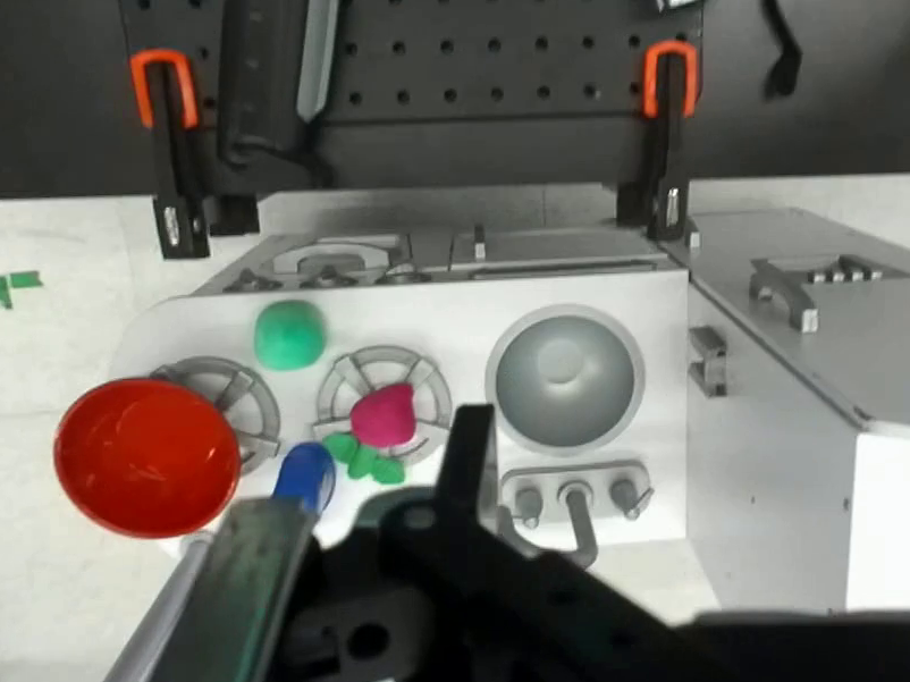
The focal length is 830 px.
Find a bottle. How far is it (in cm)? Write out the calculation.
Location: (306, 474)
Edges: (282, 463), (333, 487)
Apparent size = √((333 − 282)² + (487 − 463)²) = 56 px
Physical size ≈ 5.4 cm
Depth = focal length × physical size / apparent size = 830 × 5.4 / 56 = 80.0 cm
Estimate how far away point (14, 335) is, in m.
1.231
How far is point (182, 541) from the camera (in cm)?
85.2
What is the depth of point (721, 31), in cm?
43.5
